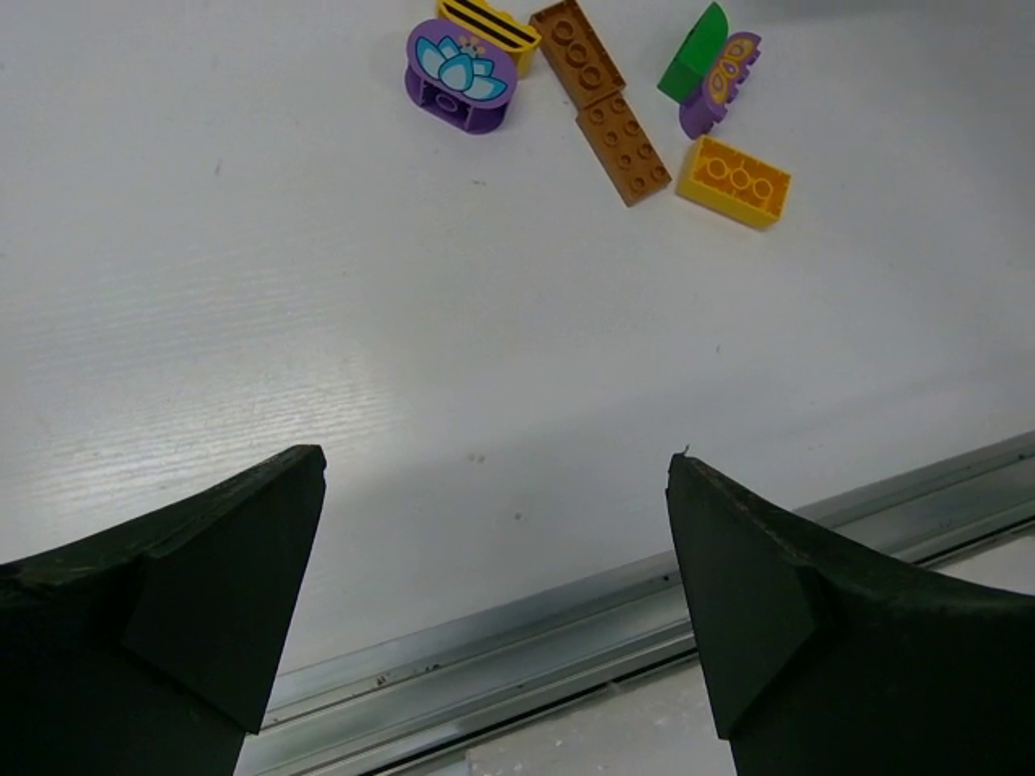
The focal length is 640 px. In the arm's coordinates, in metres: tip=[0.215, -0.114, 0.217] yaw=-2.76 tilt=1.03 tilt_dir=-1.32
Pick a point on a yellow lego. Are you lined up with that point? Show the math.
Yellow lego: pixel (723, 178)
Where the gripper would land, going straight down: (423, 471)
Offset right in the image ≈ 0.176 m
Offset up in the image ≈ 0.180 m
Image right, in the arm's axes = (cos(yaw), sin(yaw)) = (cos(-2.76), sin(-2.76)) = (-0.928, -0.372)
Image up, in the arm's axes = (-sin(yaw), cos(yaw)) = (0.372, -0.928)
Move = offset right · image right + offset up · image up = 0.176 · (-0.928, -0.372) + 0.180 · (0.372, -0.928) = (-0.096, -0.233) m
Goal = tip + move = (0.215, -0.114) + (-0.096, -0.233) = (0.119, -0.347) m
Length of the move = √((-0.096)² + (-0.233)²) = 0.252 m
Lined up (within 0.02 m)? 0.252 ≥ 0.02, so no
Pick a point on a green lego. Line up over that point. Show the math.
Green lego: pixel (699, 52)
Where the gripper would land, going straight down: (423, 471)
Offset right in the image ≈ 0.152 m
Offset up in the image ≈ 0.249 m
Image right, in the arm's axes = (cos(yaw), sin(yaw)) = (cos(-2.76), sin(-2.76)) = (-0.928, -0.372)
Image up, in the arm's axes = (-sin(yaw), cos(yaw)) = (0.372, -0.928)
Move = offset right · image right + offset up · image up = 0.152 · (-0.928, -0.372) + 0.249 · (0.372, -0.928) = (-0.048, -0.288) m
Goal = tip + move = (0.215, -0.114) + (-0.048, -0.288) = (0.167, -0.402) m
Length of the move = √((-0.048)² + (-0.288)²) = 0.292 m
Lined up before moving (within 0.02 m)? 0.292 ≥ 0.02, so no
